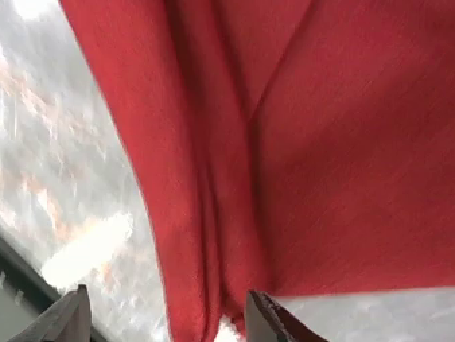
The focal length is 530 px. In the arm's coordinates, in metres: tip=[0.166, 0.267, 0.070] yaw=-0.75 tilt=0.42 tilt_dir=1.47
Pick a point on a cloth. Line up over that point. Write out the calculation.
Cloth: pixel (354, 92)
Where the gripper would land: (193, 240)
Error right in the image ≈ 0.046 m
Error up in the image ≈ 0.048 m
Image right, in the arm's axes = (cos(yaw), sin(yaw)) = (cos(-0.75), sin(-0.75)) = (0.732, -0.682)
Image up, in the arm's axes = (-sin(yaw), cos(yaw)) = (0.682, 0.732)
Move = error right × image right + error up × image up = 0.046 × (0.732, -0.682) + 0.048 × (0.682, 0.732) = (0.066, 0.004) m
New position = tip + move = (0.166, 0.267) + (0.066, 0.004) = (0.232, 0.271) m
Length of the move = √(0.066² + 0.004²) = 0.066 m
Lined up already (within 0.02 m)? 0.066 ≥ 0.02, so no
